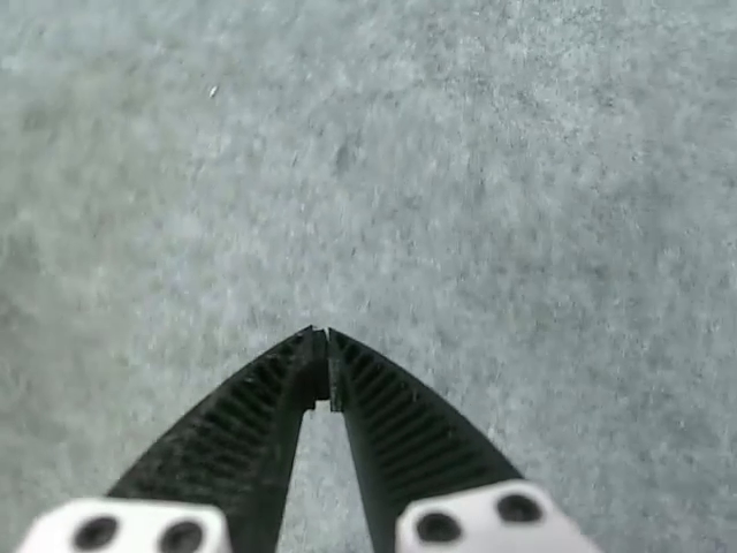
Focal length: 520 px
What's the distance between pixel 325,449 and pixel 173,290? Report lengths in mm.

~92 mm

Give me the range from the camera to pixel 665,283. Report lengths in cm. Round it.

Its depth is about 23 cm.

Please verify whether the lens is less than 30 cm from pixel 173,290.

yes

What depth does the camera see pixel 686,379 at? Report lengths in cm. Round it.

Depth: 23 cm.

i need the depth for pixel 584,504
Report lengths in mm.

226 mm or so.

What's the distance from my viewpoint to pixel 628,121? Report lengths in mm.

It's roughly 227 mm from the lens.

